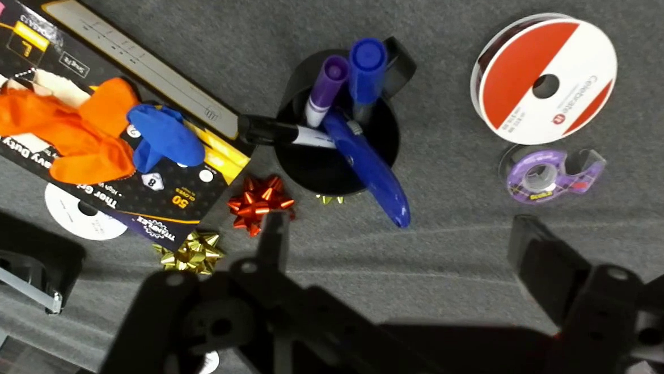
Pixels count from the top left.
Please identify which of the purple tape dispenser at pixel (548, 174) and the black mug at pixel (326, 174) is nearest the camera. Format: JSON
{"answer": "black mug"}
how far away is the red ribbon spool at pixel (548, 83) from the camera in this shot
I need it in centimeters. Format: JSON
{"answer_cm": 32.6}
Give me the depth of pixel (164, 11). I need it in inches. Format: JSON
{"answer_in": 12.9}
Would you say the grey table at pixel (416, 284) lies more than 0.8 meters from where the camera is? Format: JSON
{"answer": false}
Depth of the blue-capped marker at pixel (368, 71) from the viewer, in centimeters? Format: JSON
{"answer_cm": 17.3}
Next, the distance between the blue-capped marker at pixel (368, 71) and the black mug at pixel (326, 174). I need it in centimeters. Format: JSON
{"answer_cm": 12.9}
